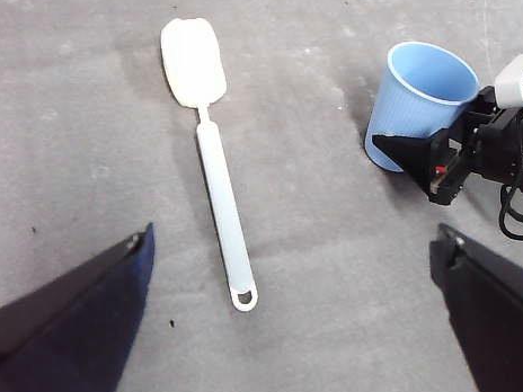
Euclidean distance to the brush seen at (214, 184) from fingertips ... 29.5 cm
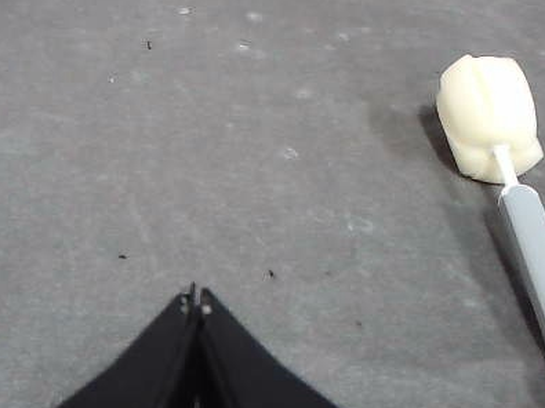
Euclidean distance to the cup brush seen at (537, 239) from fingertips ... 24.7 cm
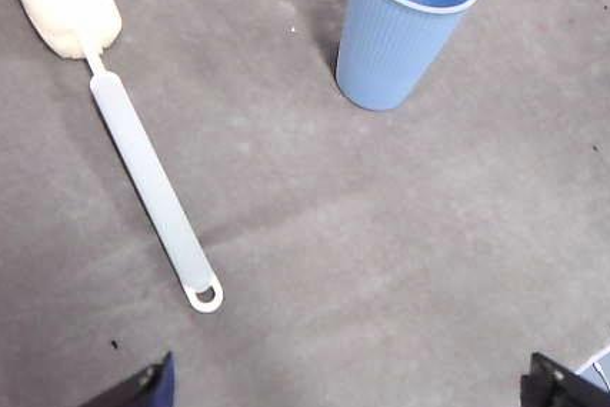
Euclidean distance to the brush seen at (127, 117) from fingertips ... 31.1 cm
